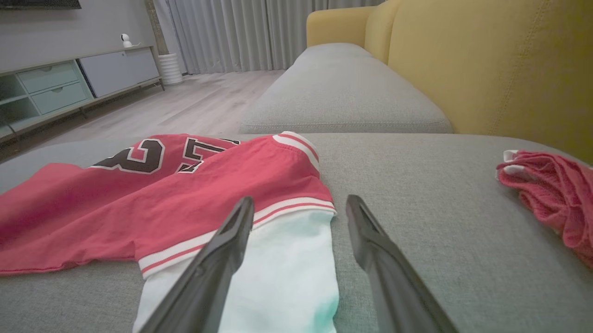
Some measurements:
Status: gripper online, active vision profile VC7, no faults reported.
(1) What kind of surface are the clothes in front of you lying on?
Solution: They are lying on the grey fabric seat of a sofa.
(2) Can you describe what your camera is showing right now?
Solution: My gripper is above a sofa where a red and pale mint garment with dark lettering is spread out, with a crumpled red cloth off to the right and a low cabinet in the background.
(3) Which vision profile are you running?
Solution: VC7
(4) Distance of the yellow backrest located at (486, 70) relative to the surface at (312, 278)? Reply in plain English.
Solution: The yellow backrest located at (486, 70) lies at a distance from the surface at (312, 278) of about 566 millimeters.
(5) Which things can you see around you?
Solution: I can see a red and pale mint garment, a crumpled red cloth, a grey and yellow sofa, a low cabinet, grey curtains and a white pot.
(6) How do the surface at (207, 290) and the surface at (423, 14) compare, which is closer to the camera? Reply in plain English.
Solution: Comparing the surface at (207, 290) with the surface at (423, 14), the nearer to the camera is the surface at (207, 290).
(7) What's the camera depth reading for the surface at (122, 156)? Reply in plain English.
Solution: The depth of the surface at (122, 156) is 231 millimeters.
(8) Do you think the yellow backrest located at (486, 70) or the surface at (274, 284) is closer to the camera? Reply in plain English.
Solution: Comparing how far the yellow backrest located at (486, 70) and the surface at (274, 284) are from the camera, the nearer is the surface at (274, 284).
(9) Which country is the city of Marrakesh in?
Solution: Morocco
